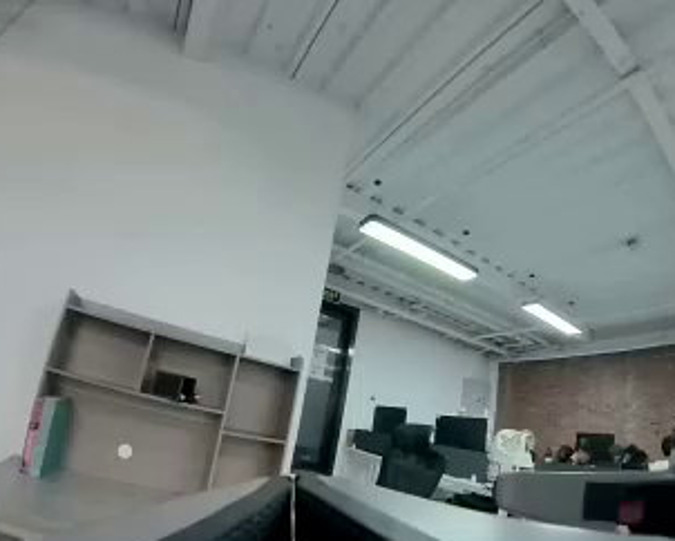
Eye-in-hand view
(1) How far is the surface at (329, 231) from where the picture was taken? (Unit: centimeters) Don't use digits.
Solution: one hundred sixty-eight centimetres
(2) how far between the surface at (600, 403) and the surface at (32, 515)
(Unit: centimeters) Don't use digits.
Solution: five hundred ninety centimetres
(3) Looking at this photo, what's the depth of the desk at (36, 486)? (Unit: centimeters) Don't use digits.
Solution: fifty-nine centimetres
